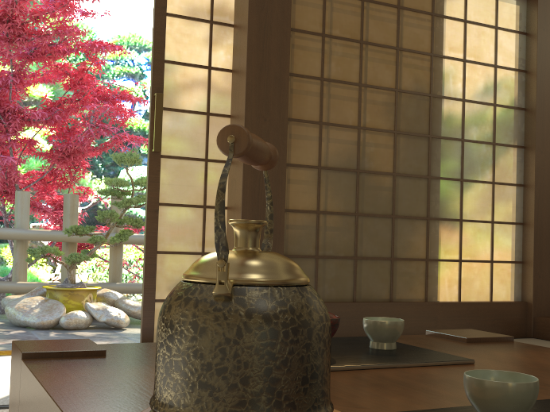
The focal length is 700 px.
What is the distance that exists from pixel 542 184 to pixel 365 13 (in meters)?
1.61

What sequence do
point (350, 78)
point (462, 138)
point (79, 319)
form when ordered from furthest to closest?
point (79, 319) → point (462, 138) → point (350, 78)

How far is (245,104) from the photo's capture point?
3660 millimetres

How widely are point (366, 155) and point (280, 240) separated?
786 millimetres

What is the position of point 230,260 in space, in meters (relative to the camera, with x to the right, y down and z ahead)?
(-0.04, 0.05, 0.65)

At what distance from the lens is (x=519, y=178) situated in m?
4.63

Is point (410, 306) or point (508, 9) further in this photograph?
point (508, 9)

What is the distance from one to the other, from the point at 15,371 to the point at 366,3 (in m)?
3.48

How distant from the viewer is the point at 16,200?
5794 millimetres

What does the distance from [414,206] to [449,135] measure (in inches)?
20.3

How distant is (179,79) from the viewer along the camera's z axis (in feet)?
12.2

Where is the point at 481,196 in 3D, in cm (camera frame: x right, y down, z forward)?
(130, -6, 448)

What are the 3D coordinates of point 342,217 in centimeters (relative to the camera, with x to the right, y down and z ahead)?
(38, 6, 401)

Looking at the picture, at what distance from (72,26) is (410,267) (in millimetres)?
3718

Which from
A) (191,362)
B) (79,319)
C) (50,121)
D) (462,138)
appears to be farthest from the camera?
(50,121)

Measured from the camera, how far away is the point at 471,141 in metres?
4.45

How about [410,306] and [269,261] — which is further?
[410,306]

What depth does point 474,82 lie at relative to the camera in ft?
14.7

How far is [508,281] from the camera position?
179 inches

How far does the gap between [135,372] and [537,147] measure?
4106 millimetres

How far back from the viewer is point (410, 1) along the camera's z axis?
4.28m

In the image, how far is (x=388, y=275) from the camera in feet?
13.6

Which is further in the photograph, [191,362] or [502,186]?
[502,186]
